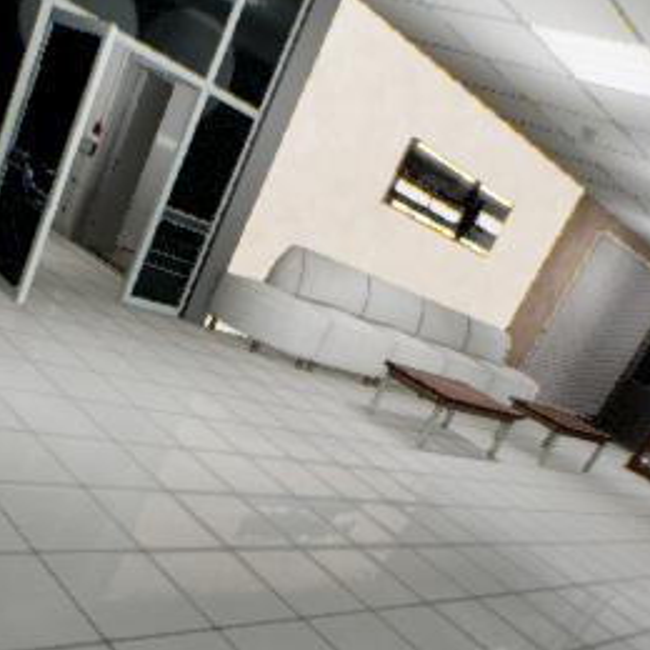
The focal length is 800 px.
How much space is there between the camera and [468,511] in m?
6.01

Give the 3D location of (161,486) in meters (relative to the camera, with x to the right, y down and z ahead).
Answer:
(-0.80, 0.80, 3.77)

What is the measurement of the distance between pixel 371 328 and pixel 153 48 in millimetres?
3666

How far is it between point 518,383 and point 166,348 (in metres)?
6.54

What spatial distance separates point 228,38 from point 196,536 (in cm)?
514

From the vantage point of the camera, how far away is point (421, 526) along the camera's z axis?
5.10 metres

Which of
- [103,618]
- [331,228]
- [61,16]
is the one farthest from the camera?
[331,228]

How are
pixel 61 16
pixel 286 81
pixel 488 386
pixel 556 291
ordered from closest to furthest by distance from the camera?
1. pixel 61 16
2. pixel 286 81
3. pixel 488 386
4. pixel 556 291

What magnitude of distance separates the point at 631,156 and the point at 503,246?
2675mm

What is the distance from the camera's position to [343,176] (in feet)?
29.2

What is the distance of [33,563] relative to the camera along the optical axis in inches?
102

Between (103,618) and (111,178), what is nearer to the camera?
(103,618)

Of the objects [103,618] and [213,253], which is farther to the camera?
[213,253]

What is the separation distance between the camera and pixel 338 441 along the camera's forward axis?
6251 mm

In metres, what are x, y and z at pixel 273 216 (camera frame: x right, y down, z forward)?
(-0.56, -1.02, 8.43)

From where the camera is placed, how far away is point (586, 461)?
11.7 m

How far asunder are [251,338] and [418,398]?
2510 mm

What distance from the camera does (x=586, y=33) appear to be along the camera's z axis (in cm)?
628

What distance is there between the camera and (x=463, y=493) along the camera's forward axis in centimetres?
647

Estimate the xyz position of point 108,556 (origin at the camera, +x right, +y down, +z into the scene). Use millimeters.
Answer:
(-828, 886, 2878)

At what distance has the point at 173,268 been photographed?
787 cm

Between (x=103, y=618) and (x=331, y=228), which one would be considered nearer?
(x=103, y=618)

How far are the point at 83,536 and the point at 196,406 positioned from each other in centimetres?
245
